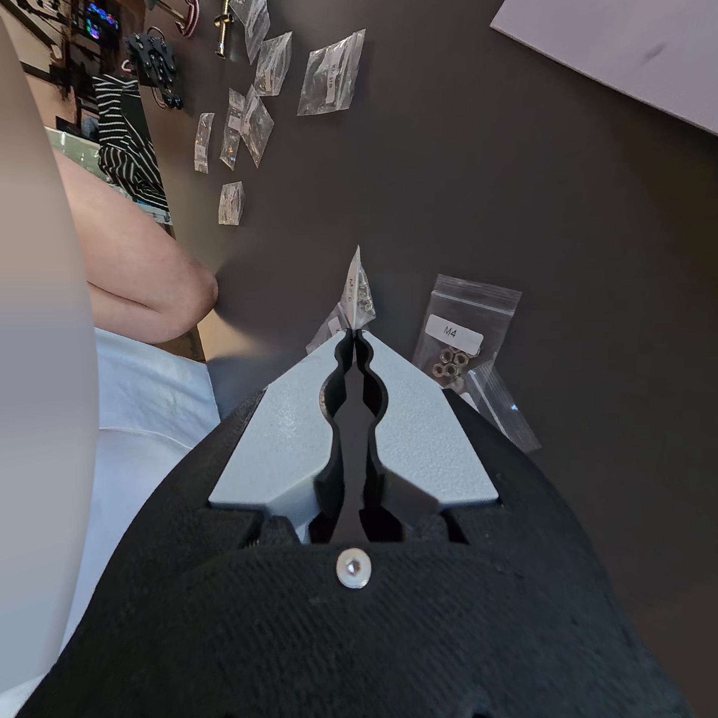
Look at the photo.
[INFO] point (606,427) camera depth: 11 centimeters.
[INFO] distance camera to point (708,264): 9 centimeters.
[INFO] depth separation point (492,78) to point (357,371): 7 centimeters.
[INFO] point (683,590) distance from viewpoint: 10 centimeters.
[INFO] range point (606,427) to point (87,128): 673 centimeters.
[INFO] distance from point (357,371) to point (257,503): 14 centimeters.
